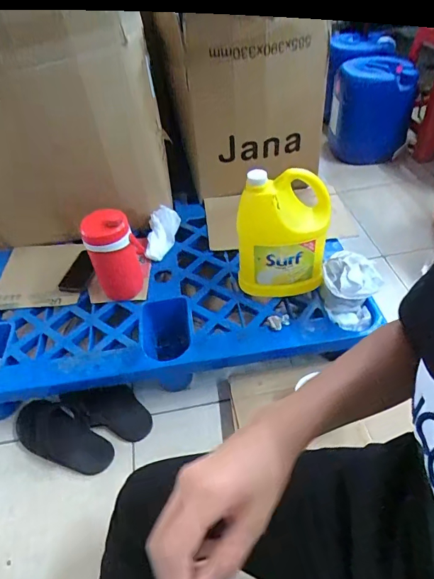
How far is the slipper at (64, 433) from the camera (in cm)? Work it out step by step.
Opposite edges: (20, 409), (102, 471)
Physical size across the view ≈ 23.6 cm
Size in pixels = √((102 − 20)² + (471 − 409)²) = 103 px
Focal length ≈ 410 px
Distance from the camera = focal length × physical size ÷ size in pixels = 410 × 23.6 ÷ 103 = 93.9 cm
